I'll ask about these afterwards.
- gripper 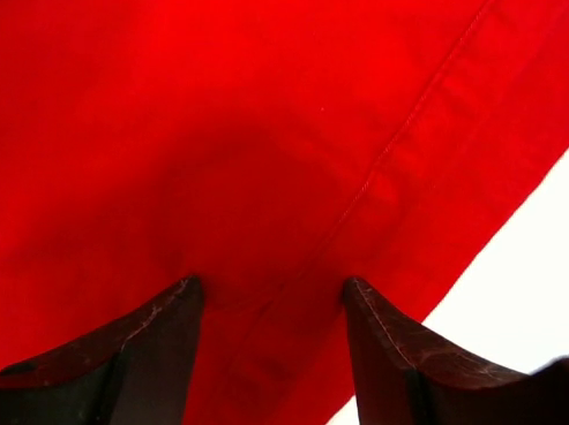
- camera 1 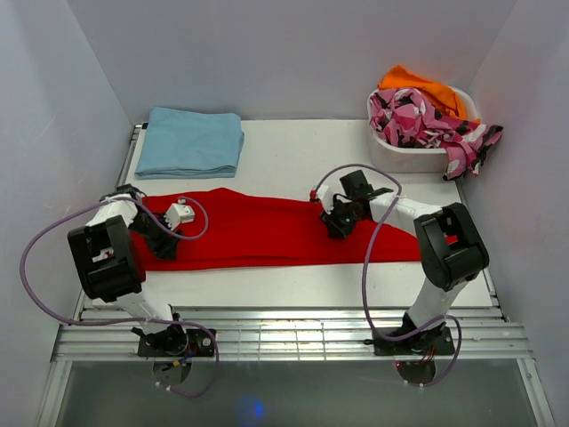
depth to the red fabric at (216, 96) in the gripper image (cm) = 13
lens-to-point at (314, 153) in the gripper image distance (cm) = 14
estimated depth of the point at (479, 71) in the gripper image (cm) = 14
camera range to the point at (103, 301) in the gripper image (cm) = 14
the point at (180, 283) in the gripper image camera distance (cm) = 13
